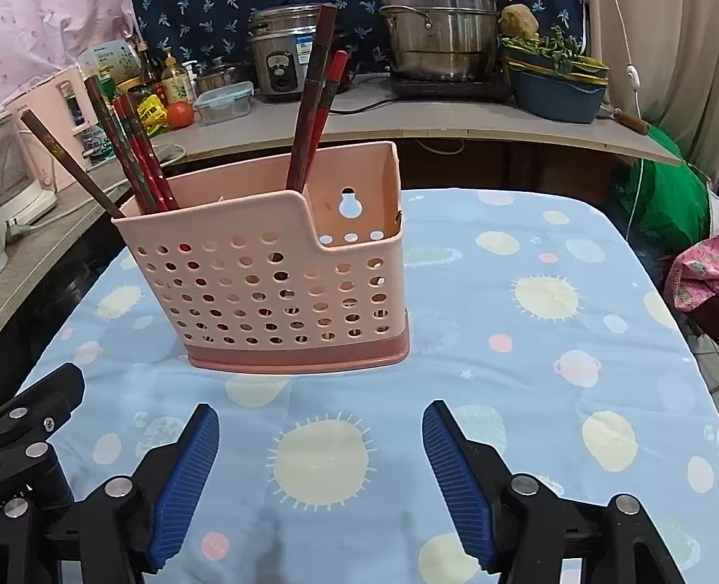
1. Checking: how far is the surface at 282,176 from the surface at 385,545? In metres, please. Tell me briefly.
Roughly 0.242 m in a straight line.
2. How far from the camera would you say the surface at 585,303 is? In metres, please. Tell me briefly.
Close to 0.307 m.
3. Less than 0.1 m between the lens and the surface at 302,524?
no
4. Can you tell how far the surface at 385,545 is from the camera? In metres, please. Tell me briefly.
Depth: 0.181 m.
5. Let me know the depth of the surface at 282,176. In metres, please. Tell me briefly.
Maybe 0.249 m.
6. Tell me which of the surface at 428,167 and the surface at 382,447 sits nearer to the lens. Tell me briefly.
The surface at 382,447, it seems.
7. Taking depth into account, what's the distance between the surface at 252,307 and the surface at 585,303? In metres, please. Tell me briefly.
My estimate is 0.286 m.
